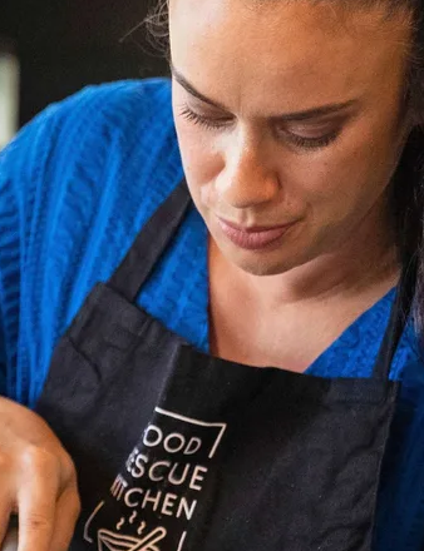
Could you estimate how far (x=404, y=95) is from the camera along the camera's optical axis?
123 cm

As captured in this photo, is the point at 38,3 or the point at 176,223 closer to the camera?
the point at 176,223

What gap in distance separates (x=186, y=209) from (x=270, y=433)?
0.25 meters

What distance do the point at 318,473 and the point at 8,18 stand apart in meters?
2.42

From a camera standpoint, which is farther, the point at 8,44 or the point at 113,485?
the point at 8,44

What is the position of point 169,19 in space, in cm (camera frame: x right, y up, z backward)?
(-3, 21, -125)

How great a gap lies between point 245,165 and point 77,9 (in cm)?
234

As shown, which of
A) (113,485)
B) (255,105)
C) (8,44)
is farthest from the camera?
(8,44)

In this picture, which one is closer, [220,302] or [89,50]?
[220,302]

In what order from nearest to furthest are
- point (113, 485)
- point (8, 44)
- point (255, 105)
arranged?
point (255, 105), point (113, 485), point (8, 44)

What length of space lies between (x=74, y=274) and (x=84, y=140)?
141mm

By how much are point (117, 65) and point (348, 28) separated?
2.22 metres

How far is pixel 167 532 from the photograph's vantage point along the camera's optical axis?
4.42 ft

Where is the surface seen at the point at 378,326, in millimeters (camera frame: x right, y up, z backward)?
(147, -45, -1354)

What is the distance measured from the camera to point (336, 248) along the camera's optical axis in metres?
1.33

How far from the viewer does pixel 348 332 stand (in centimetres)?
137

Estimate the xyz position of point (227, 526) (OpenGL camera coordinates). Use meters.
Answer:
(0.01, -0.22, -1.33)

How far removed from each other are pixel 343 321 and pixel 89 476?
0.91 feet

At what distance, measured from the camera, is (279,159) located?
1.19m

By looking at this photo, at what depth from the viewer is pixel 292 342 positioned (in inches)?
55.5

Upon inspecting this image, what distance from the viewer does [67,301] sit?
1504 millimetres

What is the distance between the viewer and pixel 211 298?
1451 millimetres

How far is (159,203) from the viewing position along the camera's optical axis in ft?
4.89
